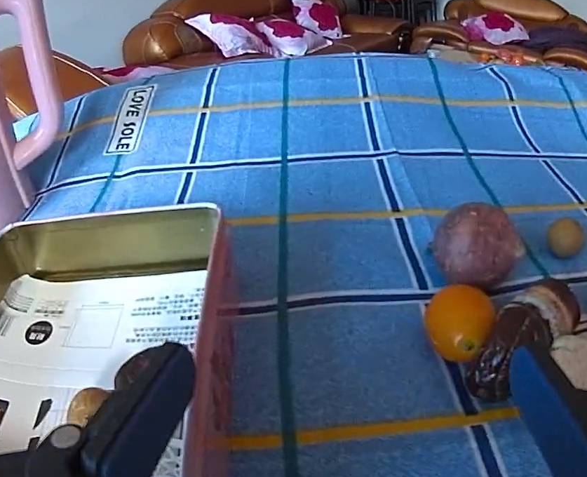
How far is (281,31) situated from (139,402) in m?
2.635

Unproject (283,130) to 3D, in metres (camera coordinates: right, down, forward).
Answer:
(-0.010, -0.095, 0.373)

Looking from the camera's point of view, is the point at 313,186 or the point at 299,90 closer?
the point at 313,186

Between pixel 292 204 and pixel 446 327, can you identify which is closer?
pixel 446 327

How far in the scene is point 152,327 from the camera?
21.8 cm

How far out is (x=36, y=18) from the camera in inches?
10.48

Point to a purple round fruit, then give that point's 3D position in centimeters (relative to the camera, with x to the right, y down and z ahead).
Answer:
(477,245), at (9.1, 0.4, 20.0)

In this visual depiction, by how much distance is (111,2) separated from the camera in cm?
209.8

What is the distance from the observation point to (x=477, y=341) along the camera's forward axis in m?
0.164

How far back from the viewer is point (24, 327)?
0.216m

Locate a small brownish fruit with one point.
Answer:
(88, 403)

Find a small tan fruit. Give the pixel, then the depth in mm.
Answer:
(564, 237), 229 mm

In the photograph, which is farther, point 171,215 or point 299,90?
point 299,90

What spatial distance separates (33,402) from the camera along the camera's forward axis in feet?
0.577

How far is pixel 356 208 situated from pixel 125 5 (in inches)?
101.20

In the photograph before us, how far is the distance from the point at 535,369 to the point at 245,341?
0.484 feet

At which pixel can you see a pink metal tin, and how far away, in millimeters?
(212, 312), 170 millimeters

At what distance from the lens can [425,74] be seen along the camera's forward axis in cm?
41.1

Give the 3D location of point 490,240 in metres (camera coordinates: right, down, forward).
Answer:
(0.098, 0.002, 0.199)

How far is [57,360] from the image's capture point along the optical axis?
7.87 inches

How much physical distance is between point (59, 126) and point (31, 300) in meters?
0.164
